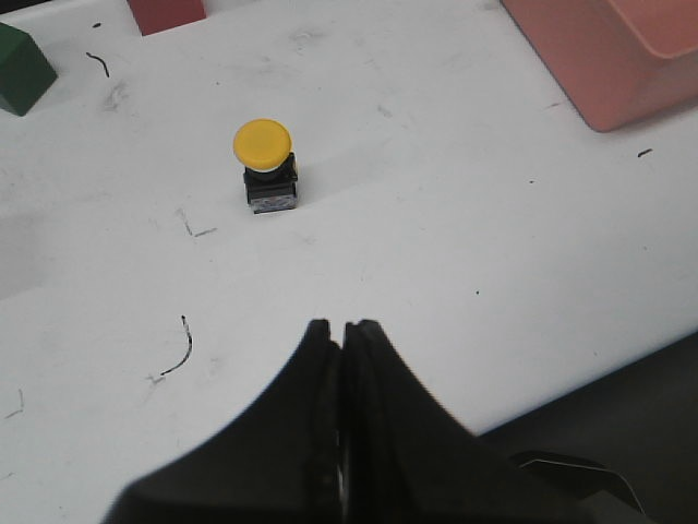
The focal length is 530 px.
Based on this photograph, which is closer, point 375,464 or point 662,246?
point 375,464

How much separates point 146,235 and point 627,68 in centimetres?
36.9

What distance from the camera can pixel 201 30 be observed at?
48.4 cm

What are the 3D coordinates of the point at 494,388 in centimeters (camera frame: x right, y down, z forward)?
(9.8, 10.2, 36.3)

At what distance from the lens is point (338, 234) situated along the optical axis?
0.406m

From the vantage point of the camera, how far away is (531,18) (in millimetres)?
467

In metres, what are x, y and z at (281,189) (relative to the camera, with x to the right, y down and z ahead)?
(-0.049, -0.035, 0.385)

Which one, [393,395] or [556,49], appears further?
[556,49]

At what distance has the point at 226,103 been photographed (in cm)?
45.3

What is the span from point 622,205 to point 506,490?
41.5cm

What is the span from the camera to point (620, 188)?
1.404 feet

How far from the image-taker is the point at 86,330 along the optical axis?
0.371 m

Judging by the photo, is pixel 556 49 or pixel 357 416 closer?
pixel 357 416

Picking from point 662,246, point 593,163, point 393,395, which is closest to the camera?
point 393,395

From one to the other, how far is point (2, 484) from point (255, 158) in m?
0.254

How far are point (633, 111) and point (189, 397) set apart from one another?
39.0cm

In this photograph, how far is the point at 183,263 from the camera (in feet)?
1.291

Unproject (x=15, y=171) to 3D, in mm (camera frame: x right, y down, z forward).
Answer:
(-261, -51, 421)

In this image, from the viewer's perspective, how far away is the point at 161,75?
46.2 centimetres

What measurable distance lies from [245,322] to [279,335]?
0.085ft

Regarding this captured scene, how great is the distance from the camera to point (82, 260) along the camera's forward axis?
392mm

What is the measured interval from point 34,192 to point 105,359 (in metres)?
0.149

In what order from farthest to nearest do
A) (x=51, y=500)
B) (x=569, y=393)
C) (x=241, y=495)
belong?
(x=569, y=393)
(x=51, y=500)
(x=241, y=495)
